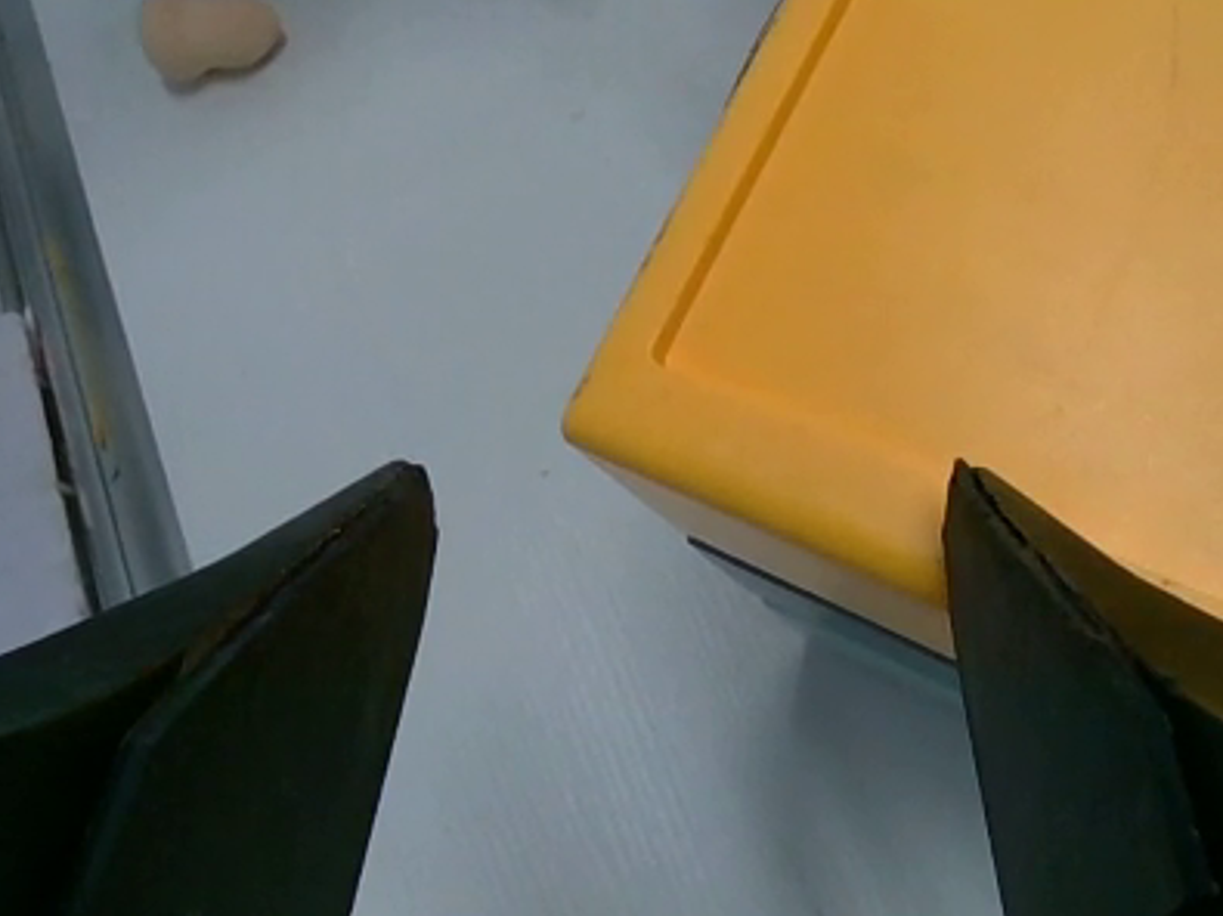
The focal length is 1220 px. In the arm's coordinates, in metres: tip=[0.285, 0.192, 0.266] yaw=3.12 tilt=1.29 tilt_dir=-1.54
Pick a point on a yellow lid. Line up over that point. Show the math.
Yellow lid: at (1215, 156)
Spot straight below the gripper: (724, 544)
Error right in the image ≈ 0.072 m
Error up in the image ≈ 0.051 m
Image right, in the arm's axes = (cos(yaw), sin(yaw)) = (cos(3.12), sin(3.12)) = (-1.000, 0.022)
Image up, in the arm's axes = (-sin(yaw), cos(yaw)) = (-0.022, -1.000)
Move = error right * image right + error up * image up = 0.072 * (-1.000, 0.022) + 0.051 * (-0.022, -1.000) = (-0.073, -0.049) m
New position = tip + move = (0.285, 0.192) + (-0.073, -0.049) = (0.212, 0.143) m
Length of the move = sqrt((-0.073)^2 + (-0.049)^2) = 0.088 m
Lined up before the move (within 0.02 m)? 0.088 >= 0.02, so no
